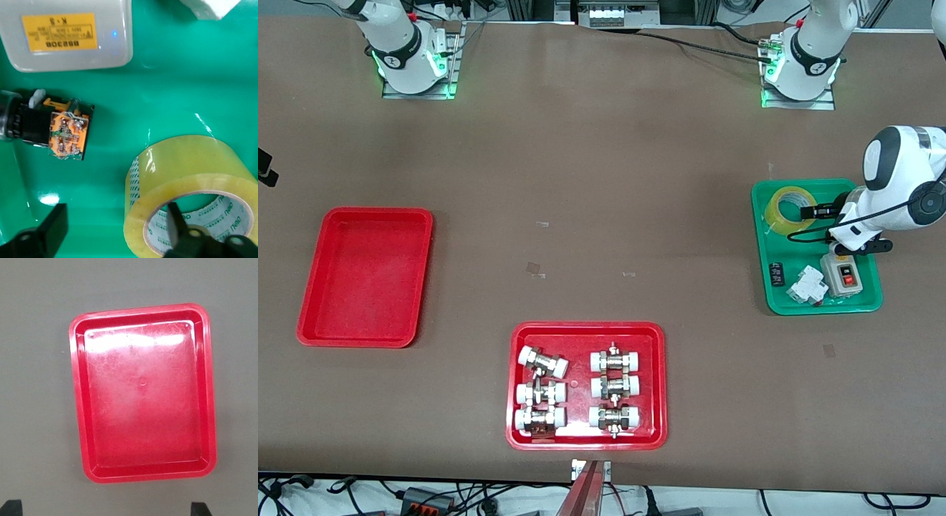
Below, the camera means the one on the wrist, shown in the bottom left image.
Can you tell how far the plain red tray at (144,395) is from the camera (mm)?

576mm

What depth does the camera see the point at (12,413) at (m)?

0.591m

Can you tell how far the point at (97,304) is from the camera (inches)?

22.4in

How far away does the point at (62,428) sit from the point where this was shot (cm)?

58.8cm

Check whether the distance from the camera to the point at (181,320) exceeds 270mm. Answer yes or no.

Yes

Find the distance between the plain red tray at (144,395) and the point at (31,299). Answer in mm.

295mm

